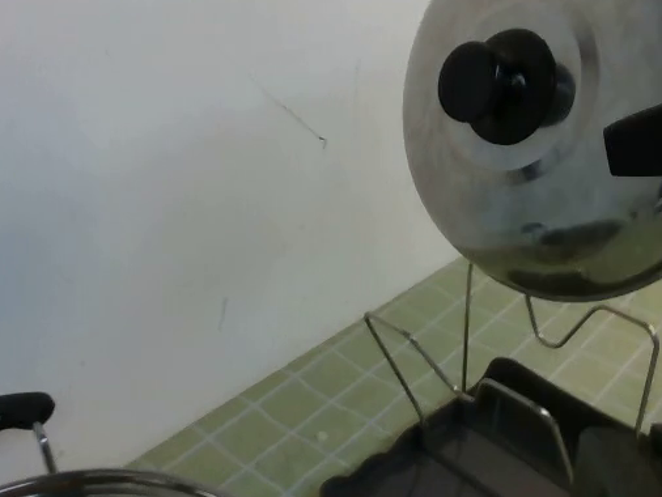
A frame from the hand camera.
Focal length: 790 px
the spot at pixel x=98, y=16 camera range ... 40.7 centimeters.
depth of the spot at pixel x=228, y=322 ... 58.3 centimeters.
the spot at pixel x=153, y=151 or the spot at pixel x=240, y=476 in front ... The spot at pixel x=153, y=151.
the spot at pixel x=39, y=487 camera depth ... 37.7 centimeters.
3D distance between the spot at pixel x=98, y=16 and the spot at pixel x=39, y=487 ... 23.5 centimeters.
d(the spot at pixel x=153, y=151, the spot at pixel x=240, y=476) ... 26.6 centimeters.
viewer distance to the spot at pixel x=550, y=382 ... 64.7 centimeters.
